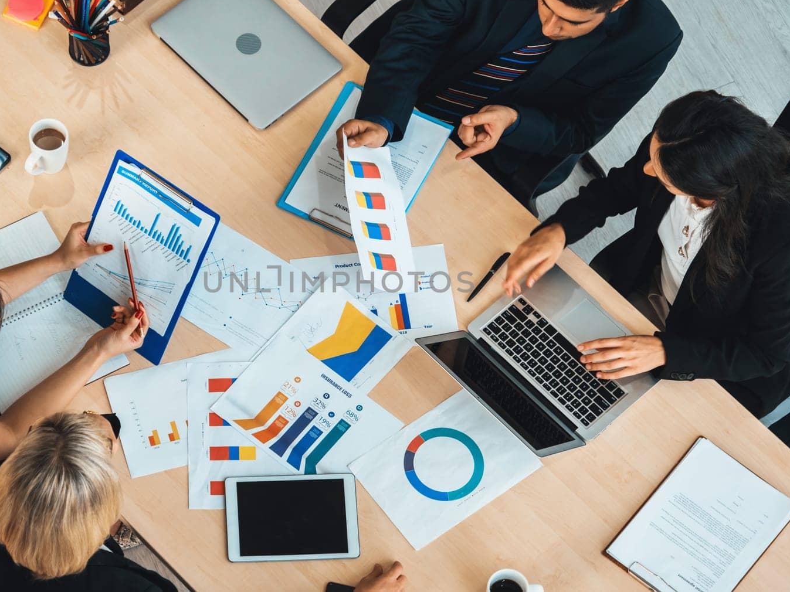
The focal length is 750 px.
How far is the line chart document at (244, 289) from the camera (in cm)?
152.7
